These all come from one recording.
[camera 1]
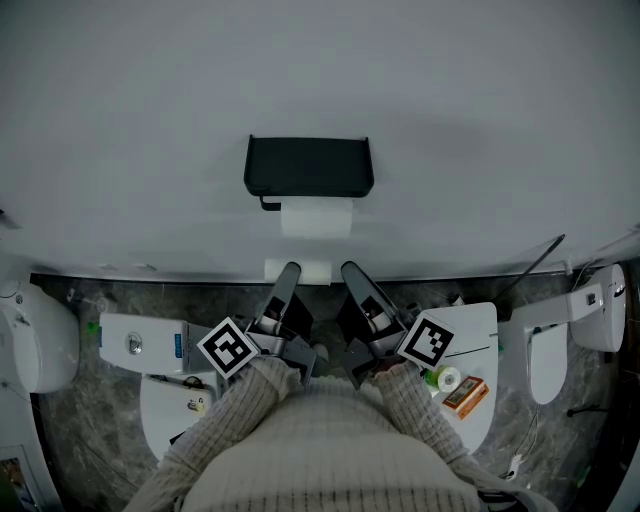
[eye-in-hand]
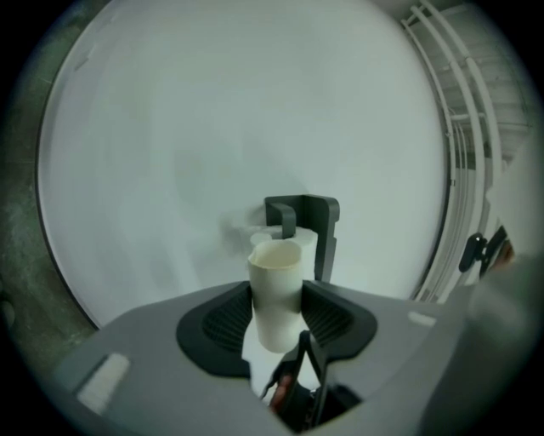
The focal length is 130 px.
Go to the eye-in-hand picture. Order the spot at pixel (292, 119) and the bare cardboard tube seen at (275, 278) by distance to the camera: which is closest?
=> Looks like the bare cardboard tube seen at (275, 278).
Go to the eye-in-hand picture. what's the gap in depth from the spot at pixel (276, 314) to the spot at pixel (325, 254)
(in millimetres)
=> The gap is 90 mm.
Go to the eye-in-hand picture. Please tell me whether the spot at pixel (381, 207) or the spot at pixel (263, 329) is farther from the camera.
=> Probably the spot at pixel (381, 207).
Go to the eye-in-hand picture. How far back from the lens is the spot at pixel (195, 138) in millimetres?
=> That's 183 mm.
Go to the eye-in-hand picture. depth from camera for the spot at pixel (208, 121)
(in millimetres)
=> Roughly 180 mm.
